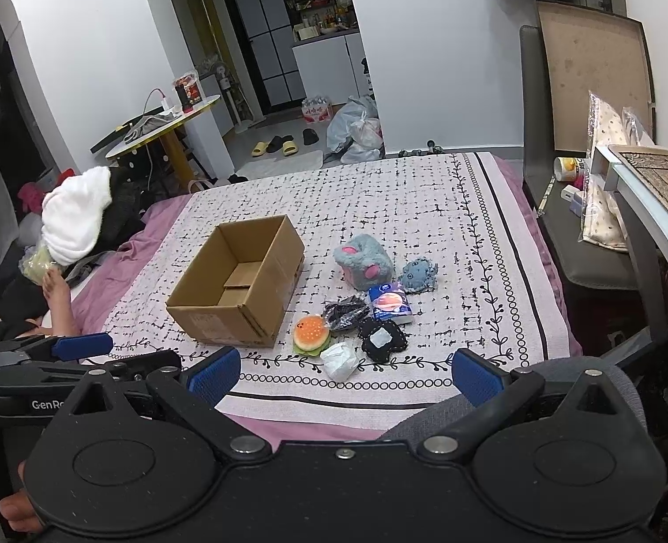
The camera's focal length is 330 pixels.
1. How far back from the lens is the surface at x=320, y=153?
Looks like 217 cm.
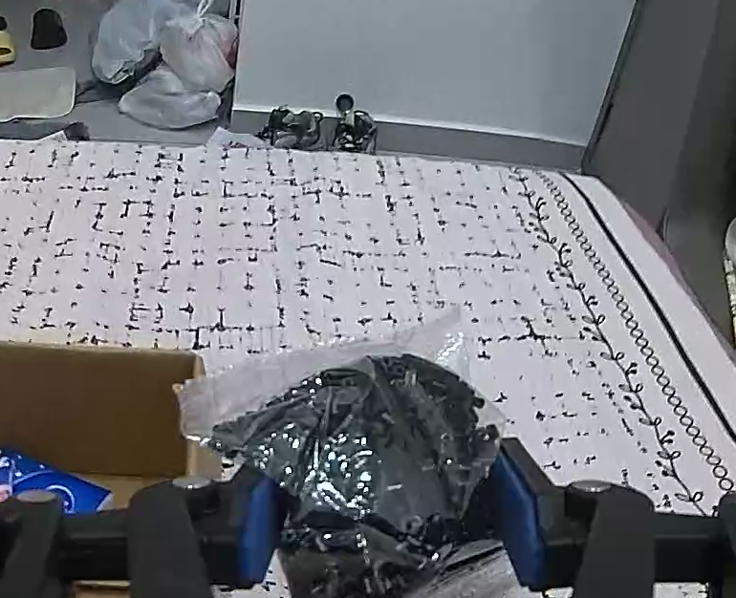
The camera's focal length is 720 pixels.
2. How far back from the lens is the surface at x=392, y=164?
Looks like 70 cm.
